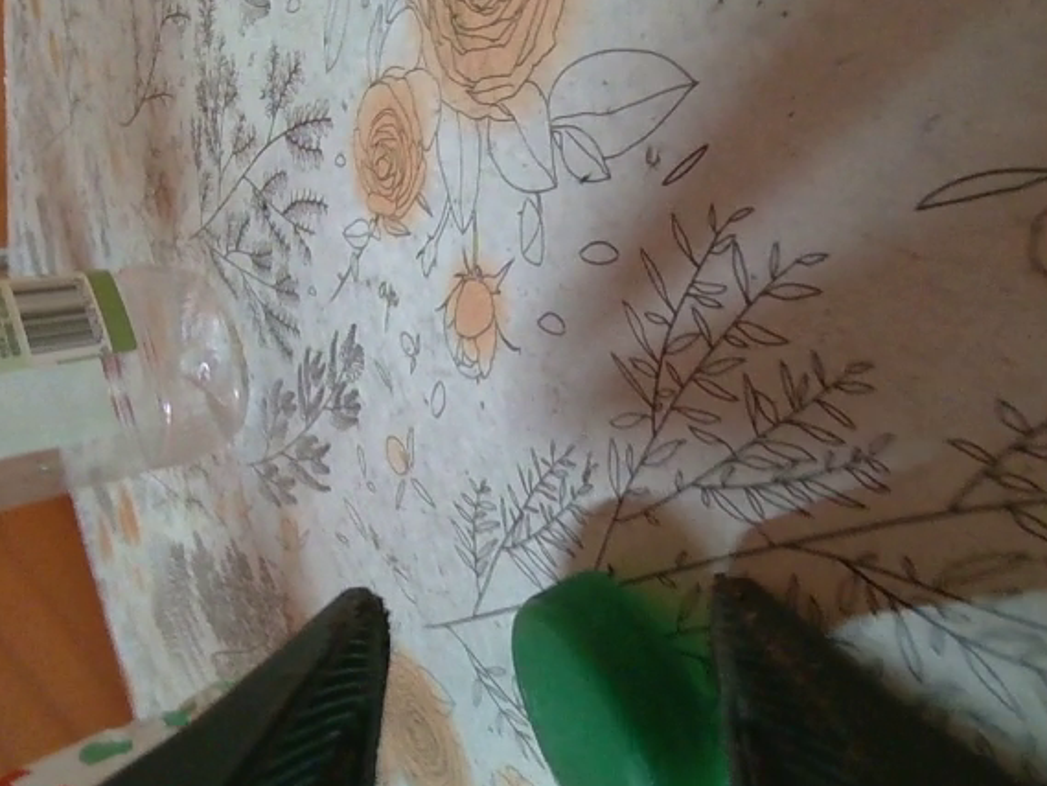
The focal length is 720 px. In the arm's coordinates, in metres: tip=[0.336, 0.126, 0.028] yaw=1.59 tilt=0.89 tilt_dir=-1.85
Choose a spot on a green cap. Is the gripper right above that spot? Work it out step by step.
Green cap: pixel (626, 729)
Spot straight below the gripper: (609, 588)
Gap right in the picture ≈ 0.011 m
Gap up in the picture ≈ -0.013 m
Picture right, in the arm's axes = (cos(yaw), sin(yaw)) = (cos(1.59), sin(1.59)) = (-0.019, 1.000)
Picture up, in the arm's axes = (-sin(yaw), cos(yaw)) = (-1.000, -0.019)
Move = gap right * picture right + gap up * picture up = 0.011 * (-0.019, 1.000) + (-0.013) * (-1.000, -0.019) = (0.013, 0.011) m
Target = tip + move = (0.336, 0.126) + (0.013, 0.011) = (0.349, 0.137) m
Length of the move = sqrt(0.013^2 + 0.011^2) = 0.017 m
Lined up (within 0.02 m)? 0.017 < 0.02, so yes
